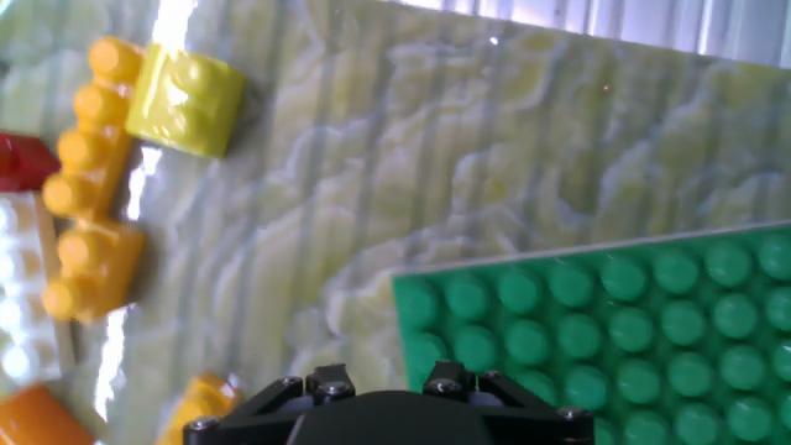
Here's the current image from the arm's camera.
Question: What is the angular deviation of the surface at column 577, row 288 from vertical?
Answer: 82°.

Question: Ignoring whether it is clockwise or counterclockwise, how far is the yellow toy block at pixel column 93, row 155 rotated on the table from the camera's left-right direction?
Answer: 71°.

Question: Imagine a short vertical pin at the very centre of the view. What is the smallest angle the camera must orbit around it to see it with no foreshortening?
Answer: 87°.

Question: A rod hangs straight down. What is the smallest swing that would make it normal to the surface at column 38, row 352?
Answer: 43°.

